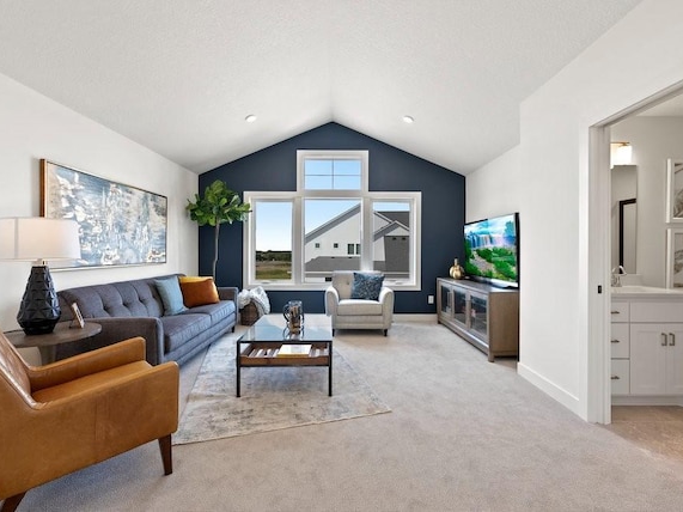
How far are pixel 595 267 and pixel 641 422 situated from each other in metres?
1.06

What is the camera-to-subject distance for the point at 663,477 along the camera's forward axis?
6.24 feet

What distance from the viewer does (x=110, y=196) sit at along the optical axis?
12.5 feet

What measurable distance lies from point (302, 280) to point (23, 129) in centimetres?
399

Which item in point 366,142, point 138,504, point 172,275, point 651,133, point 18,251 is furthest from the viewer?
point 366,142

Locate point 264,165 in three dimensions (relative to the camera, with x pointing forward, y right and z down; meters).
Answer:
(6.10, -1.21, -1.43)

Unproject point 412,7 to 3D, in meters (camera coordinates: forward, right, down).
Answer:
(2.86, 0.52, -1.84)

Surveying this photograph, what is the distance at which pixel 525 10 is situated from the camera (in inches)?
99.0

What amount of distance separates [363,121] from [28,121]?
12.7 feet

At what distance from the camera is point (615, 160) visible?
11.2ft

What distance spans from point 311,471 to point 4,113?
3055mm

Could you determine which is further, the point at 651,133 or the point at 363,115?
the point at 363,115

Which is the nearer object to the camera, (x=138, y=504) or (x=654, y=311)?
(x=138, y=504)

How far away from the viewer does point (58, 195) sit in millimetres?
3069

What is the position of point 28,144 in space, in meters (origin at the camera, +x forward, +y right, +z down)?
(2.82, -2.31, -0.82)

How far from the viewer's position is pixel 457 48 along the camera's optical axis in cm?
314

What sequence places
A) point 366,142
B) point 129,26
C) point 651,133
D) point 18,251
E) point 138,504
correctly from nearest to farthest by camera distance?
point 138,504, point 18,251, point 129,26, point 651,133, point 366,142

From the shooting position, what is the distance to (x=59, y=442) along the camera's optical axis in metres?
1.58

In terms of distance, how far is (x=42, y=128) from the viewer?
9.70 feet

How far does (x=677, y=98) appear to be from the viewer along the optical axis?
309cm

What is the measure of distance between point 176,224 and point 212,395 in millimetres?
3115

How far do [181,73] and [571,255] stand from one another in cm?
346

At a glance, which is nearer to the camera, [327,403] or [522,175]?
[327,403]
